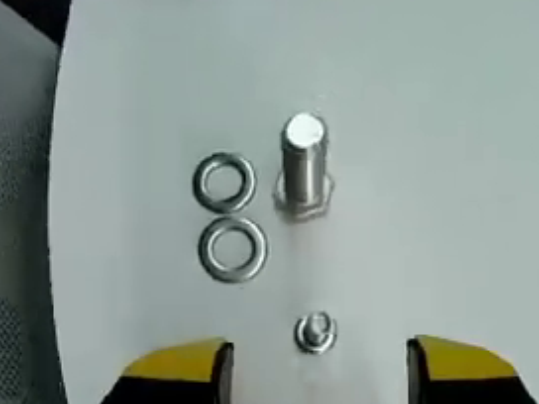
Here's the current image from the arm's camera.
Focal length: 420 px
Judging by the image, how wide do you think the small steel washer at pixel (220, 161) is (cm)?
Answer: Just about 3.5 centimeters.
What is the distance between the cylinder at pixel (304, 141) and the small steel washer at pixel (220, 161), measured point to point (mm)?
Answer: Estimated: 86 millimeters.
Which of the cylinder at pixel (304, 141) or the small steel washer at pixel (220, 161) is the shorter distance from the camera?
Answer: The cylinder, it seems.
